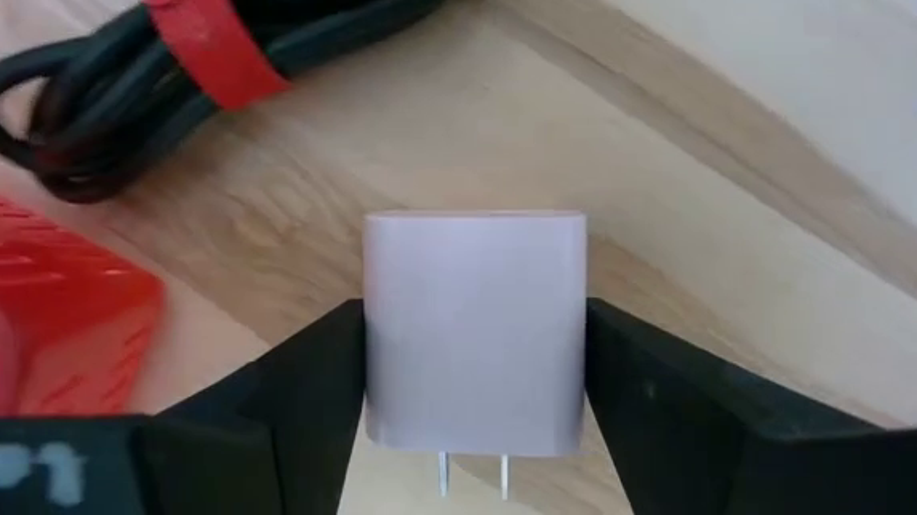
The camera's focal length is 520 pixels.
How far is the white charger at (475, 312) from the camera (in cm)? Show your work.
Real size ≈ 4.5 cm
Edges: (475, 213), (475, 453)
Apparent size = 453 − 213 = 240 px
Distance from the camera = focal length × real size / apparent size = 520 × 4.5 / 240 = 9.8 cm
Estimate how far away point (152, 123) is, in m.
0.111
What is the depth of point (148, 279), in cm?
12.7
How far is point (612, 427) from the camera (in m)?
0.090
